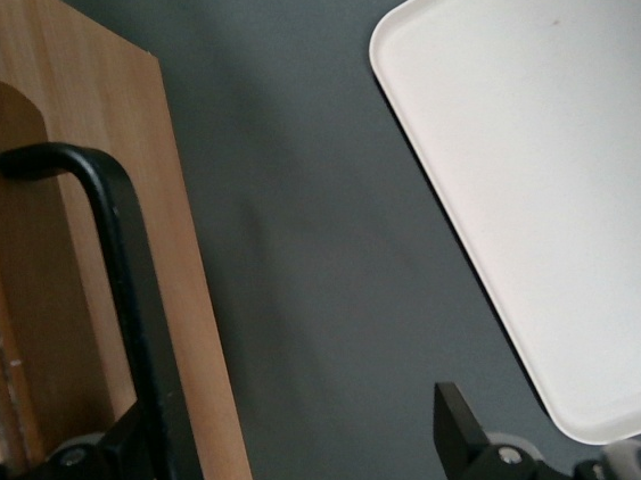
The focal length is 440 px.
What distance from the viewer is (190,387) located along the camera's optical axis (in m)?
0.192

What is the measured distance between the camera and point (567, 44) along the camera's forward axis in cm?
33.1

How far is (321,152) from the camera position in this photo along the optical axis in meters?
0.374

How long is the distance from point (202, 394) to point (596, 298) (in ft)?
1.011

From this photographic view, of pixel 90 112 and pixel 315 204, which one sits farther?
pixel 315 204

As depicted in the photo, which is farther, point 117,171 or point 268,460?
point 268,460

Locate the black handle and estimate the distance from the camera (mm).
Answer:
(129, 297), 110 mm

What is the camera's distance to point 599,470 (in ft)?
0.291

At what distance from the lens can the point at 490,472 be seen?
88mm

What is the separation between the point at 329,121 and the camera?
1.216ft

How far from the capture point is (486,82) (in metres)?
0.344

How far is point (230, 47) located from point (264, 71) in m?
0.038

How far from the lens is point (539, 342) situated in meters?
0.353

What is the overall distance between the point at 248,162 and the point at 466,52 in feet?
0.658

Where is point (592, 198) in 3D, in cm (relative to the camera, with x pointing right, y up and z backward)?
(21.2, 3.2, -33.7)

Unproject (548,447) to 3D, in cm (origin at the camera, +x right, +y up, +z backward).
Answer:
(19.0, -17.3, -35.9)

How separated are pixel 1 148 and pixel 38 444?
3.21 inches

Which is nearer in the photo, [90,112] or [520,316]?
[90,112]
